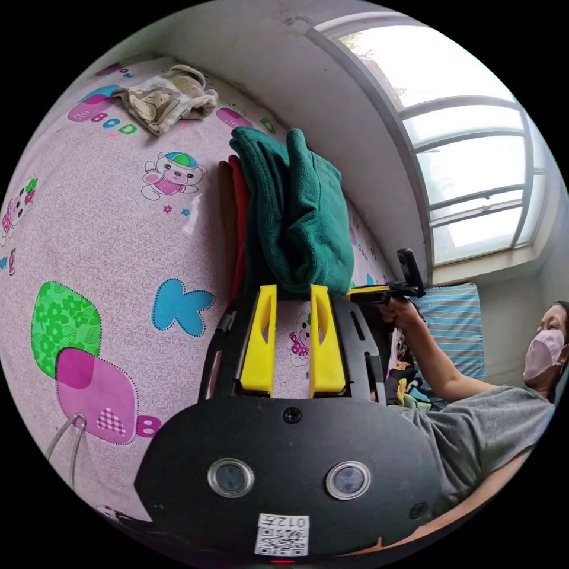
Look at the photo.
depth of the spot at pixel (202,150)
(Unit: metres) That's 0.253 metres.
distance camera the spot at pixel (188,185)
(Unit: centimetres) Roughly 22.8 centimetres from the viewpoint.
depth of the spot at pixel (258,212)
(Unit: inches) Roughly 7.2 inches from the viewpoint.
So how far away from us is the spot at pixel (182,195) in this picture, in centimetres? The spot at pixel (182,195) sits about 22.0 centimetres away.
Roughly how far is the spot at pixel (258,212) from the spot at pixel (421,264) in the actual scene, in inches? That's roughly 75.3 inches.
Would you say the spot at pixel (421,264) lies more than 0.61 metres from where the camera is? Yes
